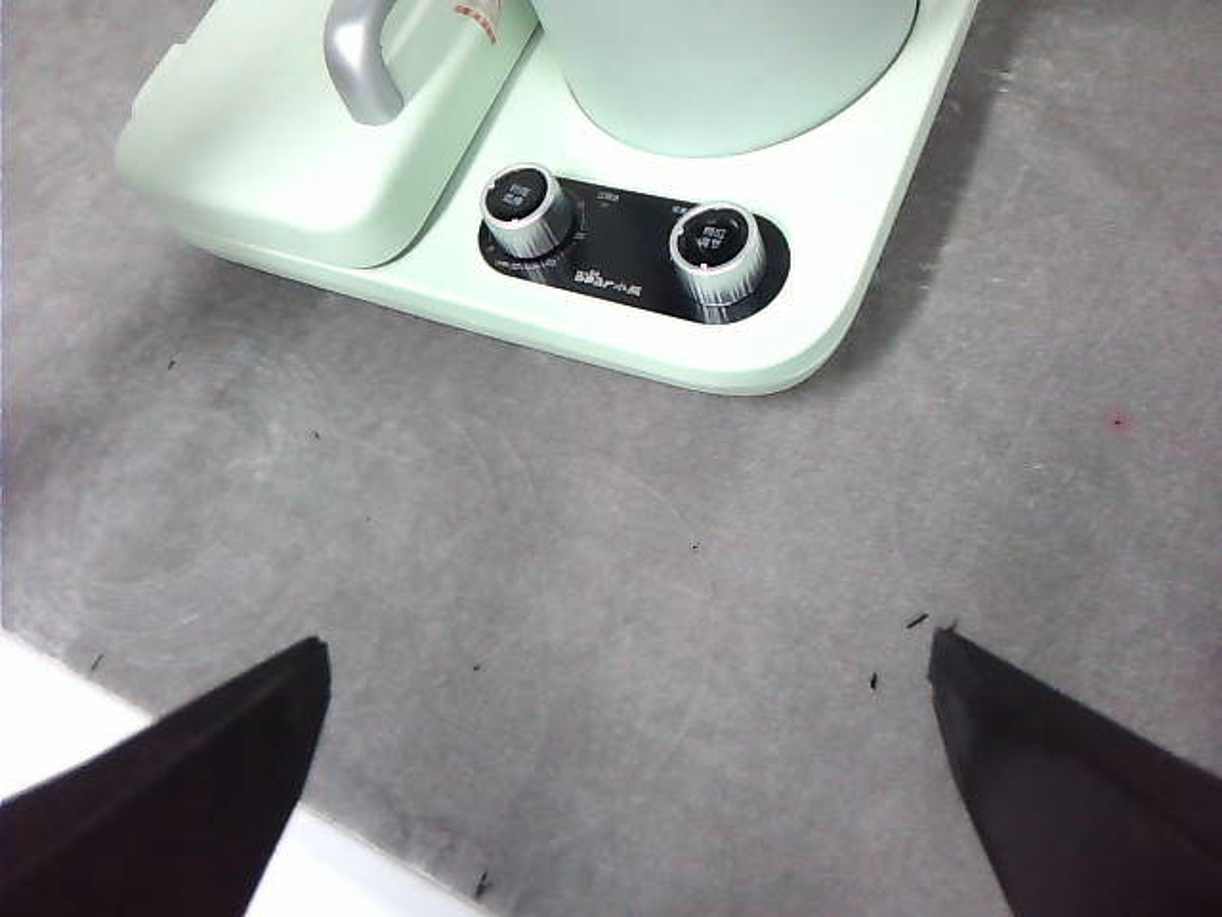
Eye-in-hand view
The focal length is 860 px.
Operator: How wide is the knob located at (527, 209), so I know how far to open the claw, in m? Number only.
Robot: 0.033
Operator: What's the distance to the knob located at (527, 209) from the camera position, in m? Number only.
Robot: 0.340
